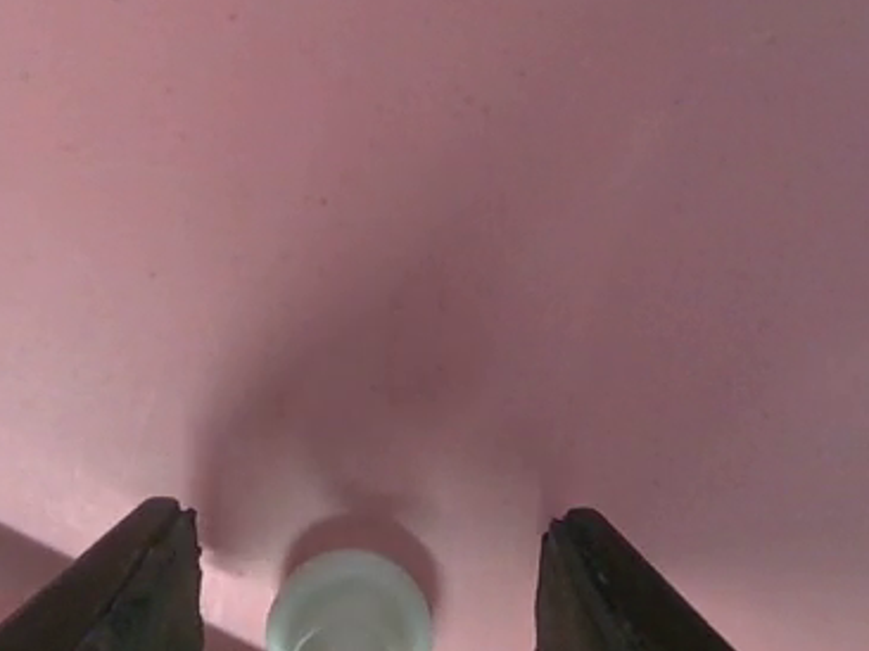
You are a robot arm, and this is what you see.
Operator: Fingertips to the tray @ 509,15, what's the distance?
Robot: 56 mm
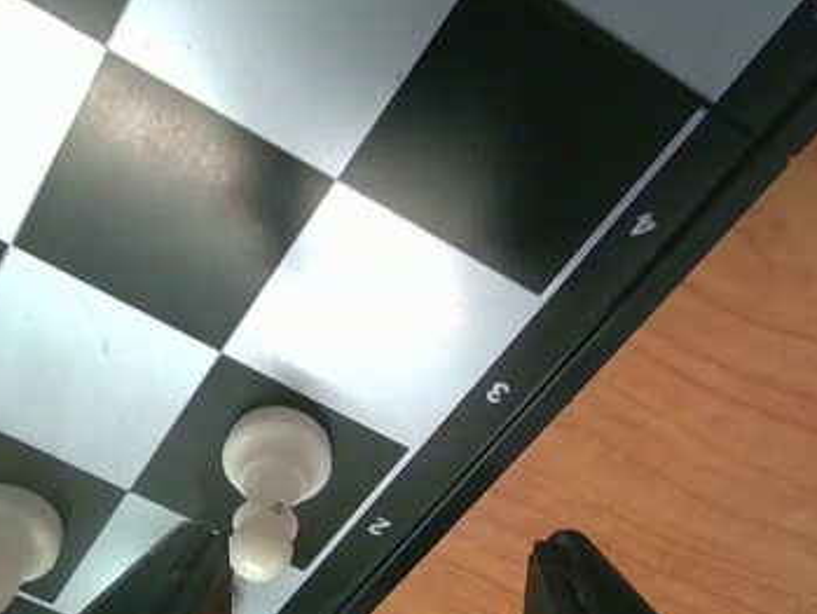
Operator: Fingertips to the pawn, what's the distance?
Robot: 36 mm
